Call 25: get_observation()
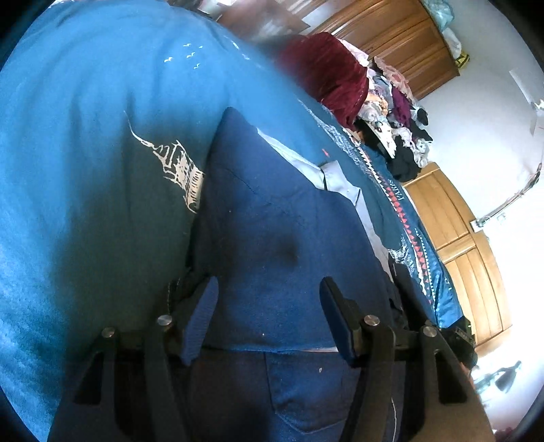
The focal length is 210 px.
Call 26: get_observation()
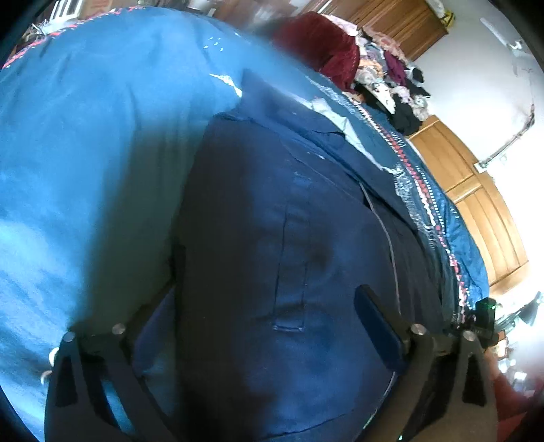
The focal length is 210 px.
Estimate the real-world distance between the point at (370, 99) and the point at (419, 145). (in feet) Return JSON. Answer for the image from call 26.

{"result_ft": 1.8}

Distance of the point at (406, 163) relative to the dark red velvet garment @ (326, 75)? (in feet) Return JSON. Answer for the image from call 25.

{"result_ft": 2.9}

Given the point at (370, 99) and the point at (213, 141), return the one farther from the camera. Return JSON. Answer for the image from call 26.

{"result": "point at (370, 99)"}

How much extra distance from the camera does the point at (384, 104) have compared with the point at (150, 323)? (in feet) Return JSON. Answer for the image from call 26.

{"result_ft": 4.0}

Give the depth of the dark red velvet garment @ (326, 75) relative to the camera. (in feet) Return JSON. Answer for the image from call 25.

{"result_ft": 3.6}

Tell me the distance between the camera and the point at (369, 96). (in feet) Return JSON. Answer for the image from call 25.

{"result_ft": 4.2}

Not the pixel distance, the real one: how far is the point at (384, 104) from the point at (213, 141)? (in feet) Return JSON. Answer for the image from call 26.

{"result_ft": 5.7}

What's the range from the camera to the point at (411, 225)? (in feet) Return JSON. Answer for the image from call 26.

{"result_ft": 1.3}

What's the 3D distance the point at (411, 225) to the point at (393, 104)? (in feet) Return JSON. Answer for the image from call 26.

{"result_ft": 5.0}

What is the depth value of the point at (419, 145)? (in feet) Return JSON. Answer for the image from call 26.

{"result_ft": 4.4}

